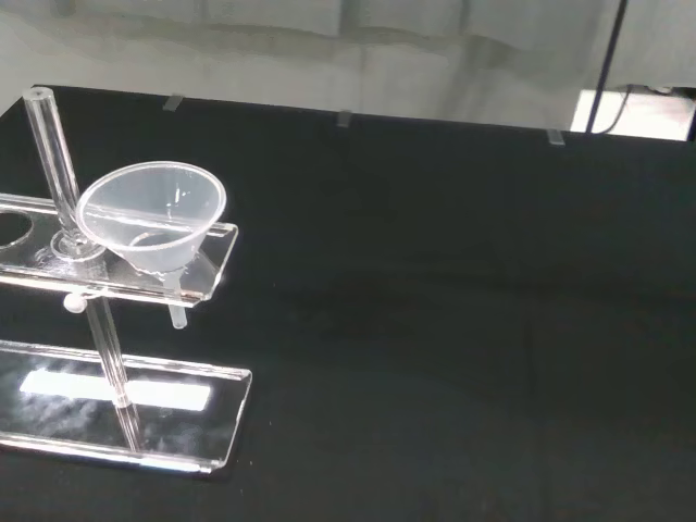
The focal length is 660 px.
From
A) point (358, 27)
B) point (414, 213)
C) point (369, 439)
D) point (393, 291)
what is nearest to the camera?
point (369, 439)

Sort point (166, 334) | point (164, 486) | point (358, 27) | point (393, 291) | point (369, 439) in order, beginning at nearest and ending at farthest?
point (164, 486) → point (369, 439) → point (166, 334) → point (393, 291) → point (358, 27)

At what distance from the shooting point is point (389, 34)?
1.21 m

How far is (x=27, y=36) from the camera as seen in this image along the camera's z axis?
1260 millimetres

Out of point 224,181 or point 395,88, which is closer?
point 224,181

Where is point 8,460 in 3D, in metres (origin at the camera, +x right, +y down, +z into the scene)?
(-0.266, 0.154, 0.520)

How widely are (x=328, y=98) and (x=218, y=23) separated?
0.24 m

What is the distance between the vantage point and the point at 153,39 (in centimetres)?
125.2

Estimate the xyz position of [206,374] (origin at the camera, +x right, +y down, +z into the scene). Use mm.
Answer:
(-128, 100, 589)

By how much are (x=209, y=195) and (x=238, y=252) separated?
0.29m

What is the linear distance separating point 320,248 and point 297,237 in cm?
3.1

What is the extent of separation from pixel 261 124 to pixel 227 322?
1.261 feet

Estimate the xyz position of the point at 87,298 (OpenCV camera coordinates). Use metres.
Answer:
(-0.184, 0.025, 0.468)

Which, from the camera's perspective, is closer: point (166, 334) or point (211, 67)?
point (166, 334)

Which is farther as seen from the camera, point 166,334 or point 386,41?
point 386,41

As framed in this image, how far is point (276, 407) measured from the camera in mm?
568

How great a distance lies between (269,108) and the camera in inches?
38.12

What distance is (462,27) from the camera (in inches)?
46.56

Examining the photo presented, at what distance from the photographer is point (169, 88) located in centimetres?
131.8

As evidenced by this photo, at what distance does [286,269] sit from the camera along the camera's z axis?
70.4 cm

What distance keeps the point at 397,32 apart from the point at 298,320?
0.74m

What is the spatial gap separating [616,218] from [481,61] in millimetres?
543

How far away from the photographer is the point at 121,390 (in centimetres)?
54.2
